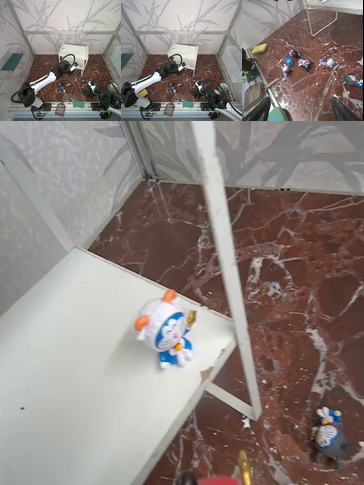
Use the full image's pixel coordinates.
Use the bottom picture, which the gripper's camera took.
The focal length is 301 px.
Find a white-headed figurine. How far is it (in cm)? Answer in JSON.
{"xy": [166, 333], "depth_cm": 17.6}
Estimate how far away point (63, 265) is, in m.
0.289
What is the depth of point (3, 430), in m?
0.206
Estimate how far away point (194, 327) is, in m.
0.218
